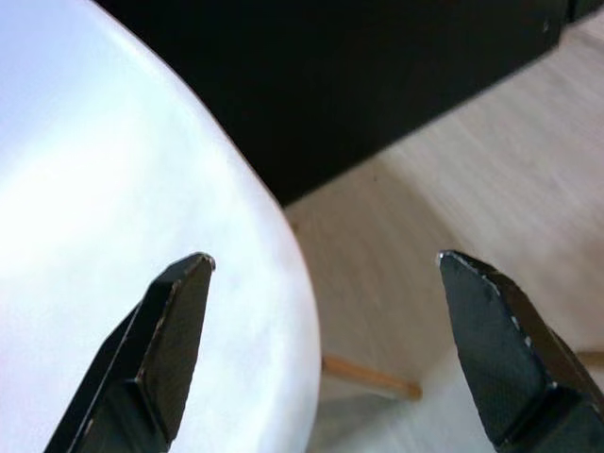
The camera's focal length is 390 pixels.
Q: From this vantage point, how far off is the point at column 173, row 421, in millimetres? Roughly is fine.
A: about 80 millimetres
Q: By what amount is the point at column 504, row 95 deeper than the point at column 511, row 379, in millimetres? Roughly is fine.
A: about 727 millimetres
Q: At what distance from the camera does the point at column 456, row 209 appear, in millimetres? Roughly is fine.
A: about 692 millimetres
